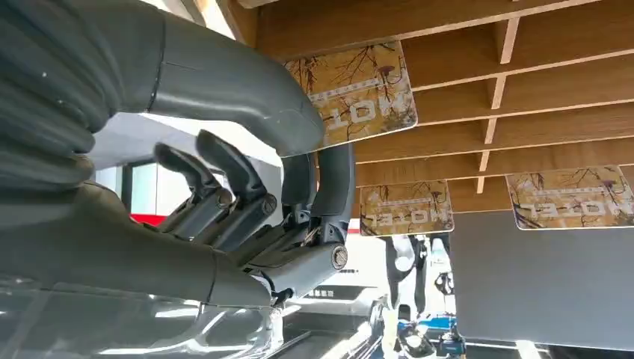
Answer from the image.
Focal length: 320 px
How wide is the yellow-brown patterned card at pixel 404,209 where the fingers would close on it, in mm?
30 mm
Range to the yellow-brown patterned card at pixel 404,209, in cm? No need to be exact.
19 cm
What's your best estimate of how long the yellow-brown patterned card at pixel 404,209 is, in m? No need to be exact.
0.05 m
